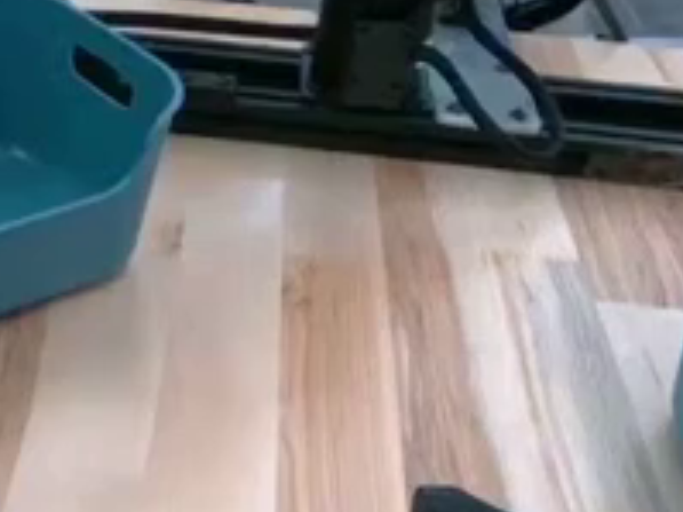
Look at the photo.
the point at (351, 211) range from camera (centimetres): 53
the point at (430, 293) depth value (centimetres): 49
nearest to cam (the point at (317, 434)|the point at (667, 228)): point at (317, 434)
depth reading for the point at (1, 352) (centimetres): 40
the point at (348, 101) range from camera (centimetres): 57
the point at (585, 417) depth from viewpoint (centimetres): 43
